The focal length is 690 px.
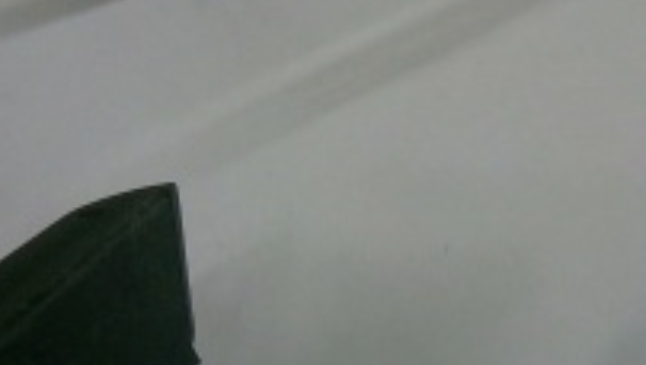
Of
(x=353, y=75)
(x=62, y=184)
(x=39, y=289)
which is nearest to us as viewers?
(x=39, y=289)

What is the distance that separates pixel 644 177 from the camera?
159 millimetres

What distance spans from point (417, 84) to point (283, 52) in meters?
0.04

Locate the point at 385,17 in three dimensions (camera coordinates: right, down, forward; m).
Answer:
(0.018, -0.047, 0.198)

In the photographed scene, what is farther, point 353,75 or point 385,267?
point 353,75

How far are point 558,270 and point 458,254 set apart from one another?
0.02 meters

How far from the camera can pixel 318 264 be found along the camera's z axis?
0.15 m

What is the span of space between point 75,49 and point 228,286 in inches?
3.22

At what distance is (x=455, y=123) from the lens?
0.17m

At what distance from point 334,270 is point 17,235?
6.4 cm

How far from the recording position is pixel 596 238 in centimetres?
14.8

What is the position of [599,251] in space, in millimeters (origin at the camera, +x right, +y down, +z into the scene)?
(61, 15, 146)

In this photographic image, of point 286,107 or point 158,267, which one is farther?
point 286,107

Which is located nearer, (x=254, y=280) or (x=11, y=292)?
(x=11, y=292)

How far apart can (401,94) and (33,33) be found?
0.09 metres

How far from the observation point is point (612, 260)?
145 mm

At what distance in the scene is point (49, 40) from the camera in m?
0.19

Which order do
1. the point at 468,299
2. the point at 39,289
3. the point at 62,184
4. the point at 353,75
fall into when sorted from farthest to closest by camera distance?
the point at 353,75 > the point at 62,184 > the point at 468,299 > the point at 39,289

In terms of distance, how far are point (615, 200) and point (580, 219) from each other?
1.2 cm

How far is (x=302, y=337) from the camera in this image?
136 mm

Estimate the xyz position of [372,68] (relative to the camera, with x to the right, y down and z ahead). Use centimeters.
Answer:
(1.4, -3.0, 18.4)

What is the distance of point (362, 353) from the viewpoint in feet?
0.44

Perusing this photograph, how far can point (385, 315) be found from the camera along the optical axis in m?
0.14
